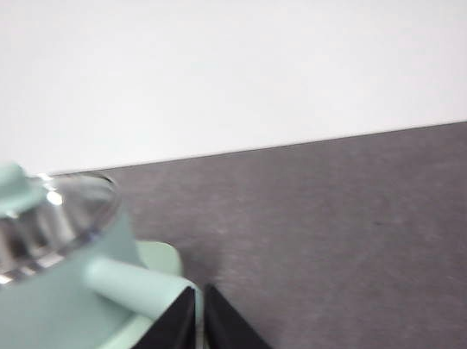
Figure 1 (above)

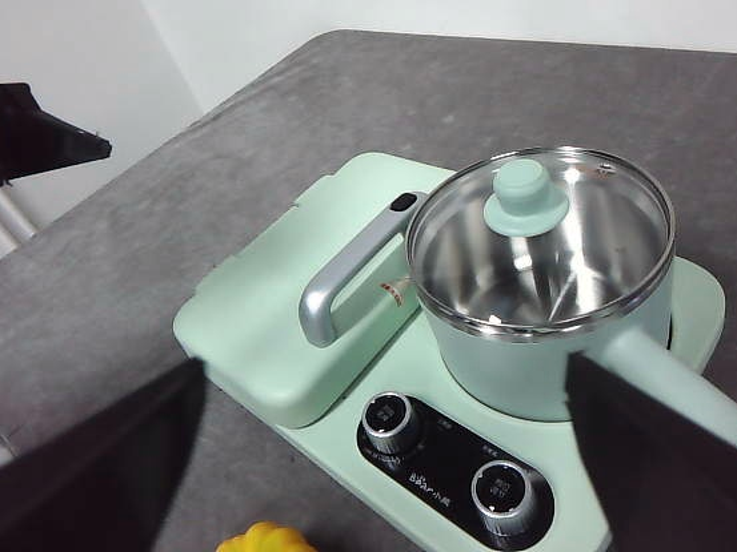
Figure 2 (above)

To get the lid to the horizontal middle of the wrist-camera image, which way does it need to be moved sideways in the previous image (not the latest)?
Right
